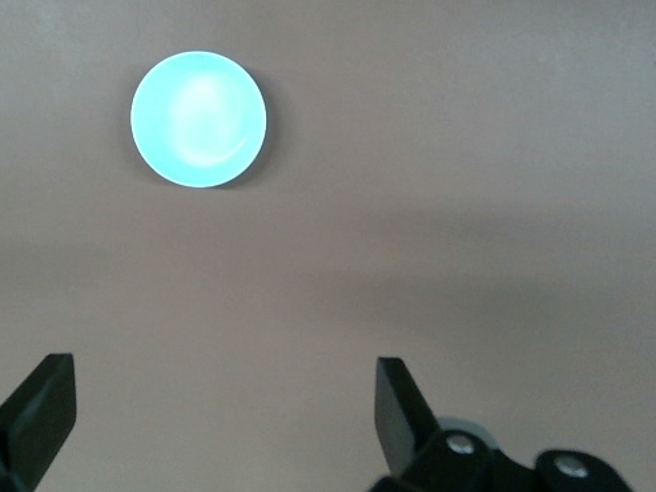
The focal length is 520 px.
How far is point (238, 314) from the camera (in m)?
0.52
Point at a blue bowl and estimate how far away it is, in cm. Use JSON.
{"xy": [198, 117], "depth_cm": 49.3}
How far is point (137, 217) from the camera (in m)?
0.51
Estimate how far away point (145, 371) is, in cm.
53.4
